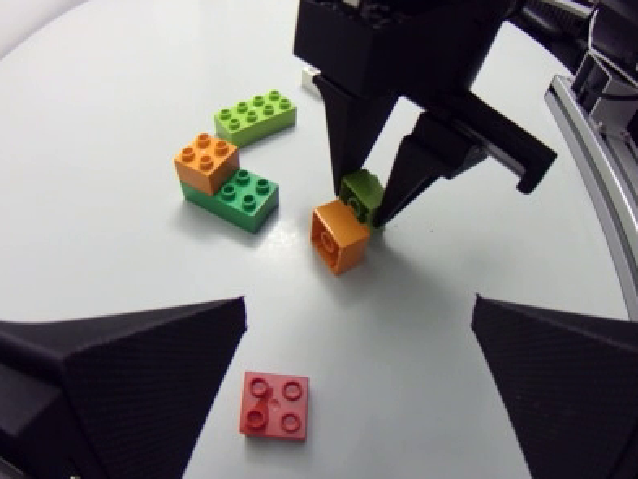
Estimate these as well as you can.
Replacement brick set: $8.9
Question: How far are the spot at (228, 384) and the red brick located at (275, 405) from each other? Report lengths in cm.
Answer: About 3.5 centimeters.

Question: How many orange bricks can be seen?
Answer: There are two orange bricks.

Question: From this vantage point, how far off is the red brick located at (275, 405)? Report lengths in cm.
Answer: About 16.2 centimeters.

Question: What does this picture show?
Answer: Black robot grippers are over a white table with colourful toy building bricks, and one of them is holding a pair of bricks.

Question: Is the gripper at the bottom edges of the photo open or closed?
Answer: Wide open

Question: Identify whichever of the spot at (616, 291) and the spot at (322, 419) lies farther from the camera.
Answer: The spot at (616, 291).

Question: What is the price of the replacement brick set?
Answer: The replacement brick set costs $8.9.

